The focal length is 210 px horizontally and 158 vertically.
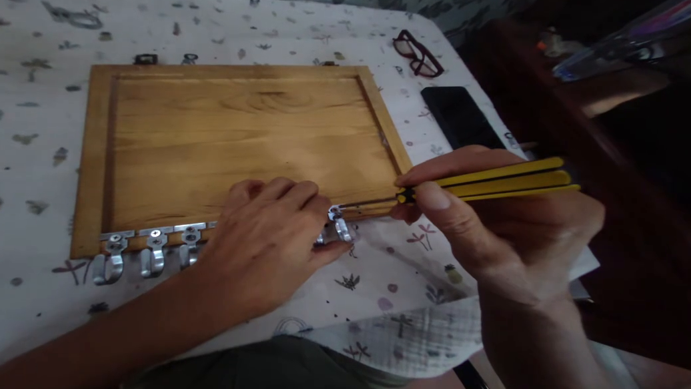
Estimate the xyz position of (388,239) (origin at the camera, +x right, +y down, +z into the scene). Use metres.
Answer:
(0.043, 0.064, 0.250)

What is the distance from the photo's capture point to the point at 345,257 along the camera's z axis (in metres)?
0.23

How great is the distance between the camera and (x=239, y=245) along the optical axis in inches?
4.81

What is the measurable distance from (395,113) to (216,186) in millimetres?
283

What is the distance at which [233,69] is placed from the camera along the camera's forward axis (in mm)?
233

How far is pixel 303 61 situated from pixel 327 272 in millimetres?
375

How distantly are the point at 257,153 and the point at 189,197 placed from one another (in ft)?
0.31

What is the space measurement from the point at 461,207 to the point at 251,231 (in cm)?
11.8

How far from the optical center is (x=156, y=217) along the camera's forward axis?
0.542ft

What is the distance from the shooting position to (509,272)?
0.13m

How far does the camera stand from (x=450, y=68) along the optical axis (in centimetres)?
42.2

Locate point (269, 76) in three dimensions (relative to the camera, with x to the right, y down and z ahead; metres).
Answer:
(-0.098, -0.206, 0.252)

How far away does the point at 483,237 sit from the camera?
12.6 cm

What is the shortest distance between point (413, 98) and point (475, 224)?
1.018ft

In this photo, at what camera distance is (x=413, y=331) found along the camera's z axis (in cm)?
36.0

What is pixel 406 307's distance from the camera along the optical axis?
0.24 m

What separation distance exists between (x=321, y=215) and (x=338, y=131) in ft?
0.56

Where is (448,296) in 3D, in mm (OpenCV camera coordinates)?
(101, 139, 256)
